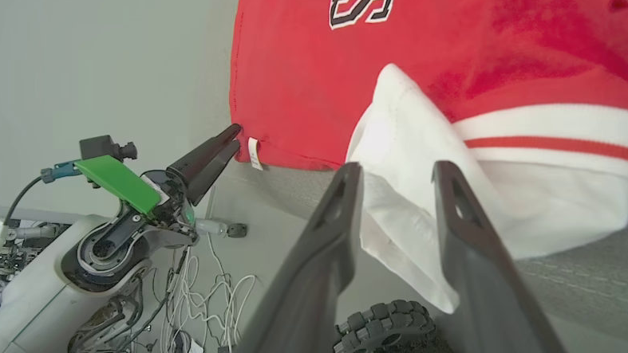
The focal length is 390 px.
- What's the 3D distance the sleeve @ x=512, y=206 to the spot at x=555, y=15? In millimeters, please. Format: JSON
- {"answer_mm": 54}
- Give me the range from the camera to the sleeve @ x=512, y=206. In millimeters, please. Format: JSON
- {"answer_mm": 98}
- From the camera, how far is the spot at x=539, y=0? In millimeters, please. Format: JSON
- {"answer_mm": 96}
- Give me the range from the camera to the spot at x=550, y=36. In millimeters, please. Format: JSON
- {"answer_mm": 96}
